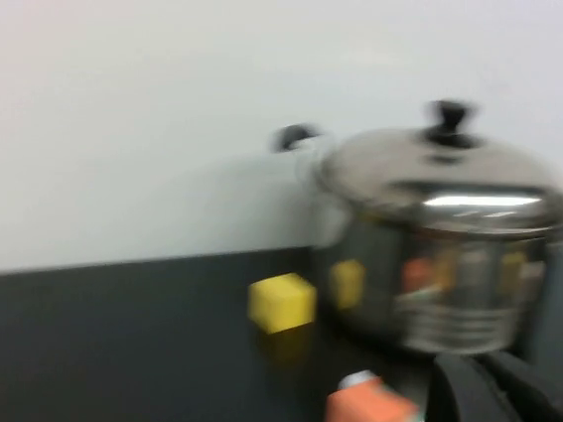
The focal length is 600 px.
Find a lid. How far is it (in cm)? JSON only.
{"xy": [438, 178], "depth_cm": 48.3}
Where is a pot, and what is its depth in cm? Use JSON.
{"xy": [438, 217], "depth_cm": 46.5}
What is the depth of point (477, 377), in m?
0.098
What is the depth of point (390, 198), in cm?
48.3
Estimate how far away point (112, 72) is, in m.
0.606
